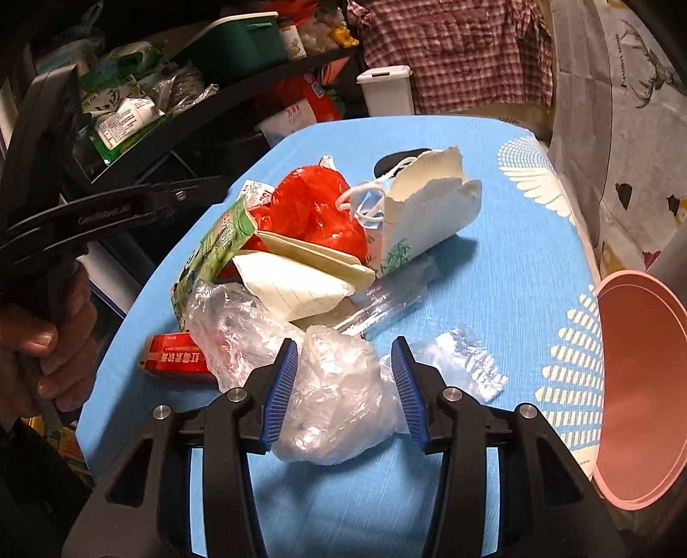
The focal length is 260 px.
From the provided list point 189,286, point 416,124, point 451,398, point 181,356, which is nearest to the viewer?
point 451,398

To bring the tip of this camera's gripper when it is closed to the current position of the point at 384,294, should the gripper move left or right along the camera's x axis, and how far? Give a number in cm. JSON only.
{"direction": "right", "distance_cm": 2.7}

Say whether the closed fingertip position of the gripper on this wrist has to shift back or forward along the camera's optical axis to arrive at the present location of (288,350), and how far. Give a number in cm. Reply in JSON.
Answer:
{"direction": "back", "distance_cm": 2.7}

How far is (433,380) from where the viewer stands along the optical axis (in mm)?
84

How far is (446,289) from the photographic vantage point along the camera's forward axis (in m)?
0.176

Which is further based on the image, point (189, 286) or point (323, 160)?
point (323, 160)

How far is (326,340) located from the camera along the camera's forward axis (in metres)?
0.113

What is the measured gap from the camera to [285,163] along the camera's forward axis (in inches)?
15.00

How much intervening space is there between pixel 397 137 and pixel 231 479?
1.379 ft

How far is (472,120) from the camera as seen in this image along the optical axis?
0.354 meters

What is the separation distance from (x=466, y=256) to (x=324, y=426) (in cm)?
16.0

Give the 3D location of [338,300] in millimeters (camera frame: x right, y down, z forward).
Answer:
(-3, 11, 156)

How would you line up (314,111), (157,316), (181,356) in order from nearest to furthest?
1. (181,356)
2. (157,316)
3. (314,111)

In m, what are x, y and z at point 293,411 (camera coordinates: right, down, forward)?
(-0.020, 0.053, 0.097)

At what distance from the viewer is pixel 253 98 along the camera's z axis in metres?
0.555

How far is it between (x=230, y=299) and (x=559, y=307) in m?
0.215

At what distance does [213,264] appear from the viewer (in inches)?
7.26

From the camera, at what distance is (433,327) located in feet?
0.532

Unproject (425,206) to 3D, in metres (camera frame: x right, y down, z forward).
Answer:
(0.045, -0.042, 0.137)

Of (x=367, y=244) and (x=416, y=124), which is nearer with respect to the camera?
(x=367, y=244)

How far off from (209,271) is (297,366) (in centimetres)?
12.0

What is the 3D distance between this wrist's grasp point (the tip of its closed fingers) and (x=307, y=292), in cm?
4.5

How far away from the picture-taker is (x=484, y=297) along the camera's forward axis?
16.4cm

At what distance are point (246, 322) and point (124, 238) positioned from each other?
272 millimetres

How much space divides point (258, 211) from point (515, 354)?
0.211 metres

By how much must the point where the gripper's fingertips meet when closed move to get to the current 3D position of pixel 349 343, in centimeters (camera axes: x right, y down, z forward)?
(0.2, -1.0, -1.7)

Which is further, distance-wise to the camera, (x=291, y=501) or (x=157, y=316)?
(x=157, y=316)
